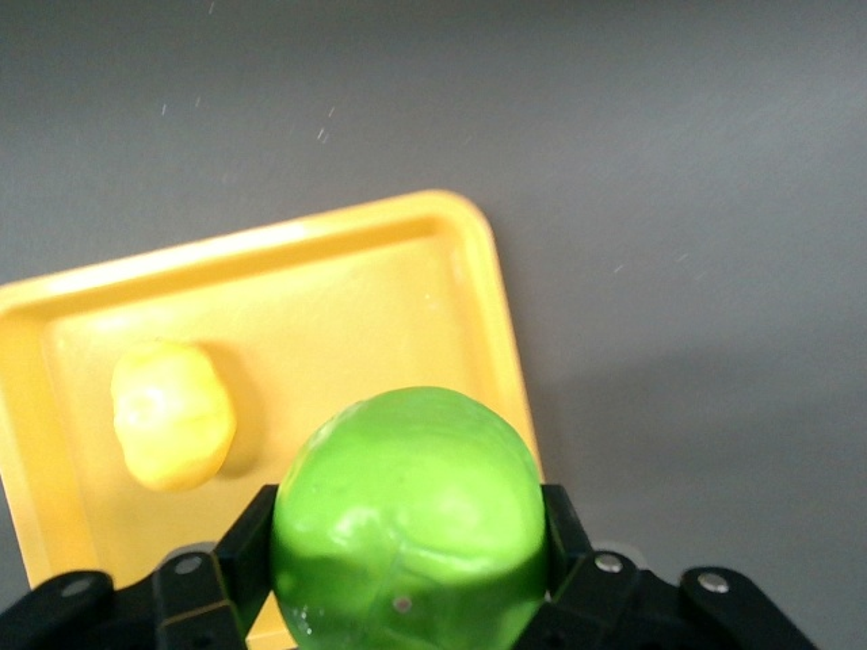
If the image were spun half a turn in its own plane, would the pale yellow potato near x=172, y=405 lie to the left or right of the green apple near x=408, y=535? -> right
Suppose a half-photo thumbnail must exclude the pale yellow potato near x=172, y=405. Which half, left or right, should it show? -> right
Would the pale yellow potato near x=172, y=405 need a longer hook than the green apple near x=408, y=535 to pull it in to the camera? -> yes
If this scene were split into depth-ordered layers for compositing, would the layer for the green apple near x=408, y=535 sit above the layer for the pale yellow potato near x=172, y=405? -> yes
